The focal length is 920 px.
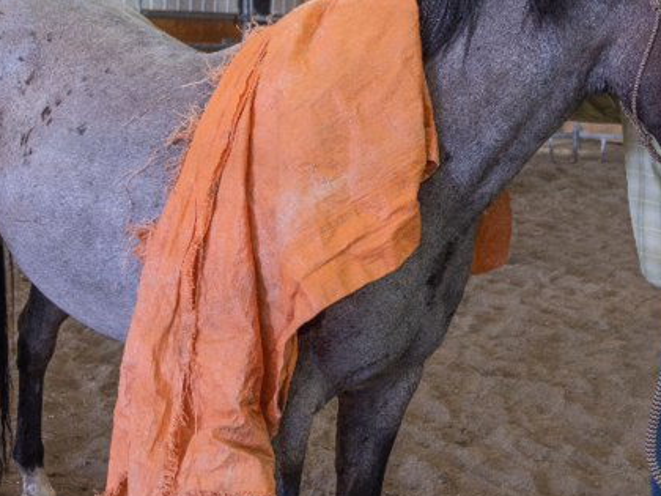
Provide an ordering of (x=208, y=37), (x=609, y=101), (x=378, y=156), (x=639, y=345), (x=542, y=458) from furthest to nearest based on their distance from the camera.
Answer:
(x=208, y=37) > (x=639, y=345) > (x=542, y=458) > (x=609, y=101) > (x=378, y=156)

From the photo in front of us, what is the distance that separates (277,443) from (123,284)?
47cm

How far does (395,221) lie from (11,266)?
1669mm

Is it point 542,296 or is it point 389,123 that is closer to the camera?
point 389,123

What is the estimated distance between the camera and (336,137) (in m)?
1.52

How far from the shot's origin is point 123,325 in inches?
78.8

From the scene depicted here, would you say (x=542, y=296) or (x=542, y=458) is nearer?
(x=542, y=458)

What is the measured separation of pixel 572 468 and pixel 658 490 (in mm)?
1045

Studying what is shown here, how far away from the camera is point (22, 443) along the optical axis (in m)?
2.76

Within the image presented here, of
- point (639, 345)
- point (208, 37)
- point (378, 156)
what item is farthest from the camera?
point (208, 37)

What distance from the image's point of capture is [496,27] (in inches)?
60.7

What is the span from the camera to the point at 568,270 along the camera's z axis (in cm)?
522

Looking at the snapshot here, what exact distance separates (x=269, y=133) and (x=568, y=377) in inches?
100

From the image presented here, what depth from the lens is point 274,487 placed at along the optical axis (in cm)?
161

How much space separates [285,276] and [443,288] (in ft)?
1.14

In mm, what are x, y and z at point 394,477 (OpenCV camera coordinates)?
(205, 732, 2952)

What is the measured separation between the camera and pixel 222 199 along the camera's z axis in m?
1.58

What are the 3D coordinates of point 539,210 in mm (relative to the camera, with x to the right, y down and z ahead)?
(1520, -275, 6633)

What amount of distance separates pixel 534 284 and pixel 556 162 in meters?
3.62

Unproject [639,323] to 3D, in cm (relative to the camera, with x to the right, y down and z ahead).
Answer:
(150, 37, 440)

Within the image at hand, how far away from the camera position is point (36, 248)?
6.91 ft

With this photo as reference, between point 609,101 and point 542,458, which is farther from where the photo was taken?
point 542,458

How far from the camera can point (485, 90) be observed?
1555 millimetres
